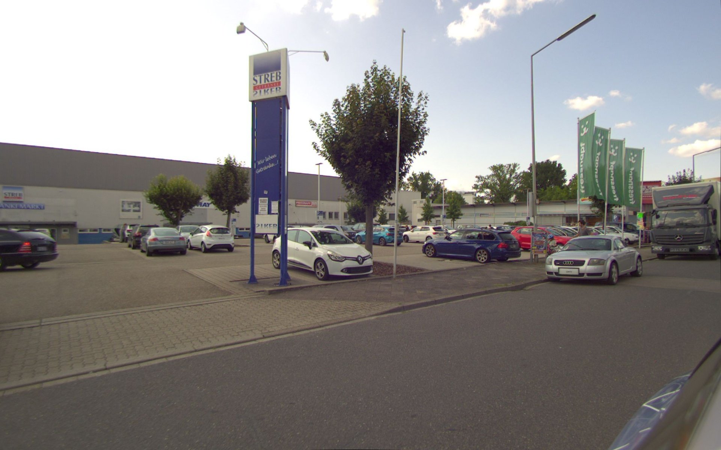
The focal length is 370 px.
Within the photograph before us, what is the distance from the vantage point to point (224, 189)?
25.9 m

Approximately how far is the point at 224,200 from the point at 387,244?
12.4 m

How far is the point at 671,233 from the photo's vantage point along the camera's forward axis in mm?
17728

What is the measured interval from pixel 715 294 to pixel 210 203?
26201mm

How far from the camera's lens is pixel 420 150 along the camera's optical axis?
537 inches

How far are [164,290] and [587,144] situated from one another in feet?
63.6

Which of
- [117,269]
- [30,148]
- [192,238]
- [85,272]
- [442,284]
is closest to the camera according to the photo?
[442,284]

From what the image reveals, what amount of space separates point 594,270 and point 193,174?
61.6 m

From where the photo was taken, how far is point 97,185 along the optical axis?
53.1 m

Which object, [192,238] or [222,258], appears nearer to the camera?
[222,258]

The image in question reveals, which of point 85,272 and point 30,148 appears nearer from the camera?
point 85,272

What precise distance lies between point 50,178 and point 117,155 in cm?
844

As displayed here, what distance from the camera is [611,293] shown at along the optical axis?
8.61 meters

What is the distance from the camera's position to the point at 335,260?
415 inches

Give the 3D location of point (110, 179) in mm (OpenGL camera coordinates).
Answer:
(-35588, 5834, -54063)

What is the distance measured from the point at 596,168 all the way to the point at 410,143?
13911 mm

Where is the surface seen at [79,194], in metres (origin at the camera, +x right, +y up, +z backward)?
(-38.44, 3.48, -51.86)

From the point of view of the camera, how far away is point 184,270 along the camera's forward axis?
12.1 m

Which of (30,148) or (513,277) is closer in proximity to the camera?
(513,277)

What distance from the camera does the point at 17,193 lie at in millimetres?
47755

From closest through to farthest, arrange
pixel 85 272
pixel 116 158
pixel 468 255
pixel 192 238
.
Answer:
1. pixel 85 272
2. pixel 468 255
3. pixel 192 238
4. pixel 116 158

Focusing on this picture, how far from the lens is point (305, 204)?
74.7m

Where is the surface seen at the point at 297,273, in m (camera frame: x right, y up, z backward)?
(-1.87, -1.62, -12.01)
